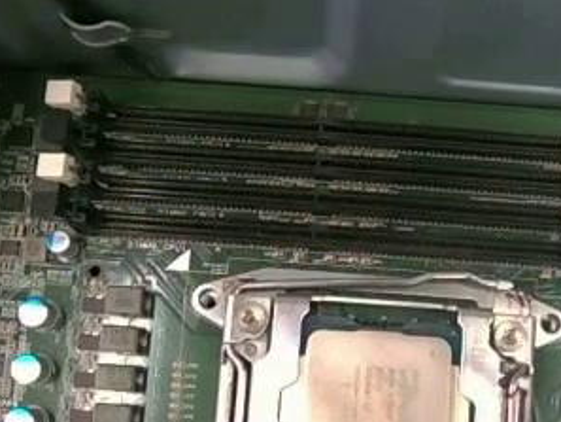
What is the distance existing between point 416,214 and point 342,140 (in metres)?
0.03

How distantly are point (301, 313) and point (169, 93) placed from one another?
0.245 feet

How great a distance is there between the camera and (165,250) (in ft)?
0.69

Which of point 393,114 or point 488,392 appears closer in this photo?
point 488,392

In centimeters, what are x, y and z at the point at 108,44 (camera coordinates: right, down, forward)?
(-4.5, -4.4, 21.1)

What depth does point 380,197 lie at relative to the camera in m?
0.21

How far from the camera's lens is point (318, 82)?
0.724 feet

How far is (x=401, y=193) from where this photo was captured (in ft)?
0.69

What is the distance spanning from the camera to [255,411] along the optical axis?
19.2cm

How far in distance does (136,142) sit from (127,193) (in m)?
0.01

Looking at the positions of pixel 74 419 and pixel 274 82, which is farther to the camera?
pixel 274 82

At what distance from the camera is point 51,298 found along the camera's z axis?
0.685ft

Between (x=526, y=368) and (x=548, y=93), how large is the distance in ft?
0.25

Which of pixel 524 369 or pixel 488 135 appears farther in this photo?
pixel 488 135

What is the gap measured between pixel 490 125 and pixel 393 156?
0.03 m

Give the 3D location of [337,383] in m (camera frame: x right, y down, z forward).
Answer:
(0.015, 0.045, 0.191)

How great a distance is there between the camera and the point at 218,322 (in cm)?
20.3

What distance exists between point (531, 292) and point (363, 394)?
0.06 meters

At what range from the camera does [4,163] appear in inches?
8.66

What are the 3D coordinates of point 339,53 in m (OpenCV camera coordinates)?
(0.016, -0.041, 0.206)

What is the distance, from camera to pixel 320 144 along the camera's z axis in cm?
21.6
